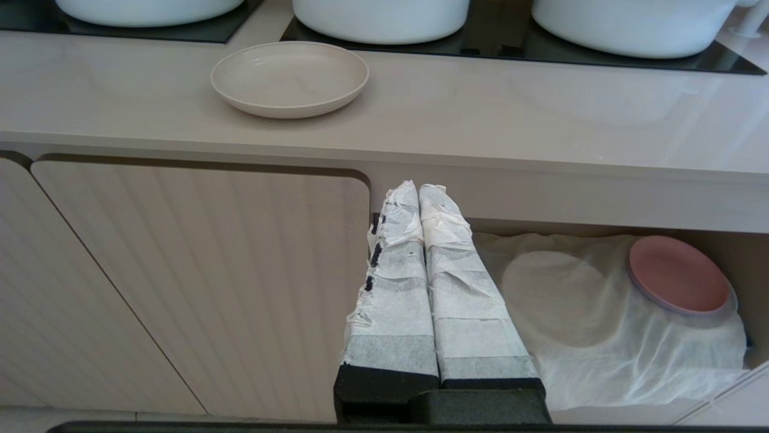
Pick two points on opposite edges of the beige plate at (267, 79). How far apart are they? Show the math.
Actual size ≈ 19.3 cm
Endpoints: (211, 79), (367, 79)
Apparent size = 367 − 211 = 156 px
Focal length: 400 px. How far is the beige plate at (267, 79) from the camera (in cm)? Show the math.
Depth = focal length × actual size ÷ apparent size = 400 × 19.3 ÷ 156 = 49.5 cm
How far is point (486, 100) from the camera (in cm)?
52.4
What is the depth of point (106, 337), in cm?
72.6
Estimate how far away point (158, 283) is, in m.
0.602
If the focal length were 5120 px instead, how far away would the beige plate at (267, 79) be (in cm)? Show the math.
Depth = focal length × actual size ÷ apparent size = 5120 × 19.3 ÷ 156 = 633.4 cm
